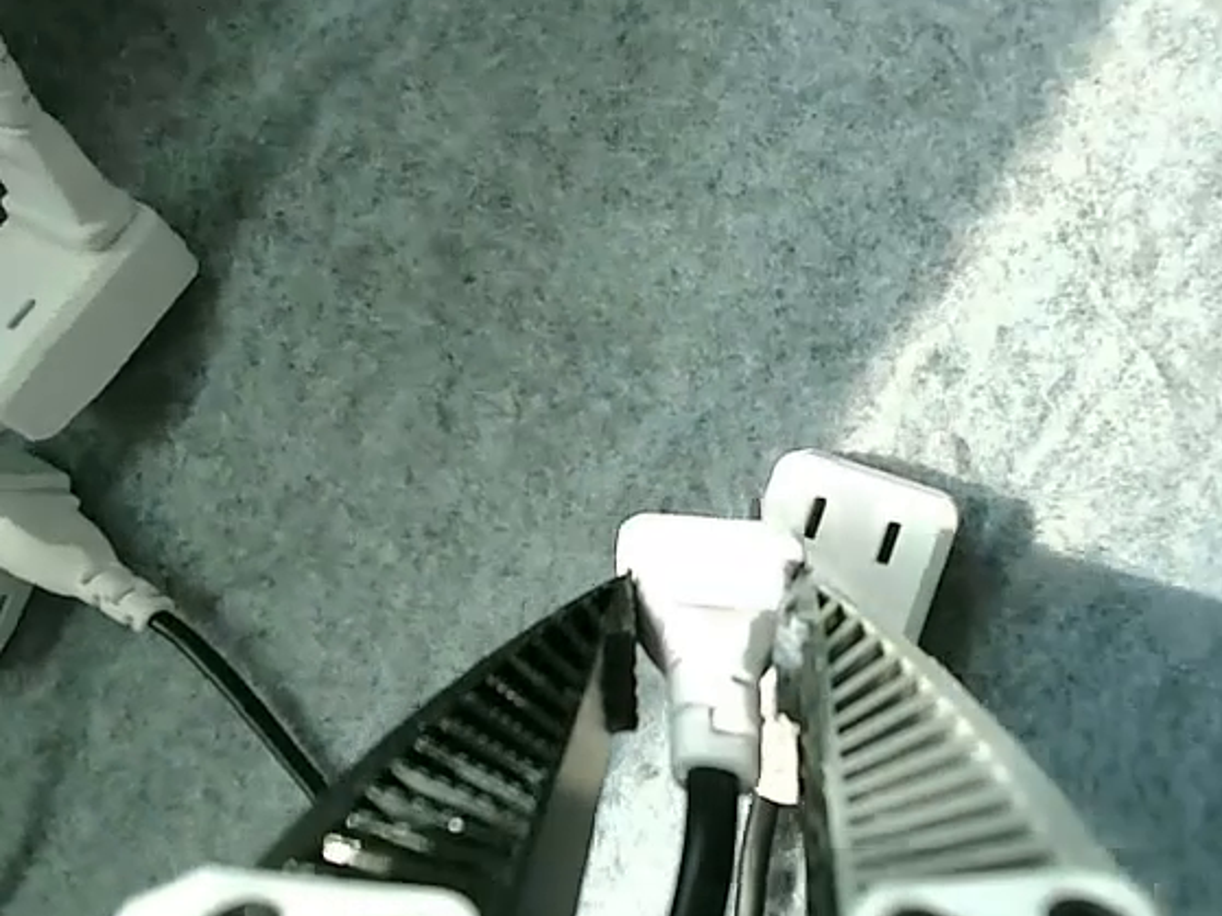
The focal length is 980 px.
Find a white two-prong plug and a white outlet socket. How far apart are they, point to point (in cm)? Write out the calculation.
White two-prong plug: pixel (694, 584), depth ≈ 12.2 cm
White outlet socket: pixel (864, 532), depth ≈ 15.8 cm
Difference in the image plane ≈ 2.7 cm
Depth difference = 15.8 − 12.2 = 3.6 cm
Straight-line distance = √(difference in the image plane² + depth difference²) = √(2.7² + 3.6²) = 4.5 cm
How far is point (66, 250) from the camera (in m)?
0.191
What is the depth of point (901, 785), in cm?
8.9
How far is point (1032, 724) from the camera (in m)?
0.164
